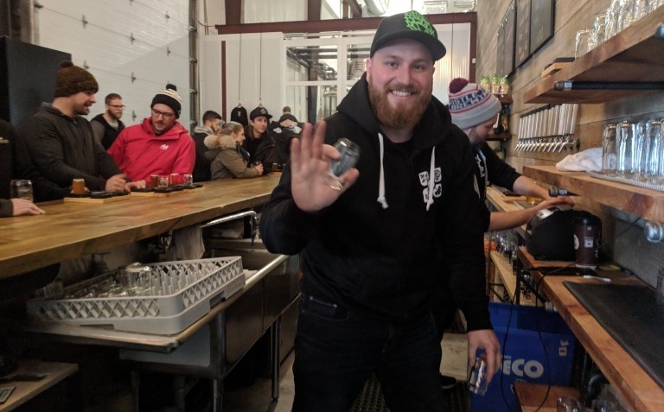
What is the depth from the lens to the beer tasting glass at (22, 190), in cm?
219.6
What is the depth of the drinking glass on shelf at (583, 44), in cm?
191.2
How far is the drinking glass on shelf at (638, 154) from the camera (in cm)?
129.1
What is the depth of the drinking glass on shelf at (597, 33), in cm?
166.7
